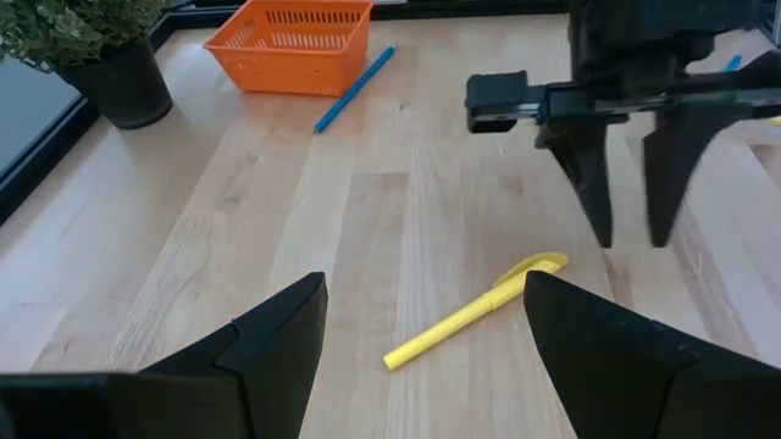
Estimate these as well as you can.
Prompt: Switching sharp focus from the blue stick at column 386, row 55 to the yellow stick at column 413, row 346, should the focus distance move farther or nearer?
a: nearer
b: farther
Response: a: nearer

Prompt: Would it be accurate to say the blue stick at column 386, row 55 is farther from the camera than the yellow stick at column 413, row 346?
a: no
b: yes
Response: b: yes

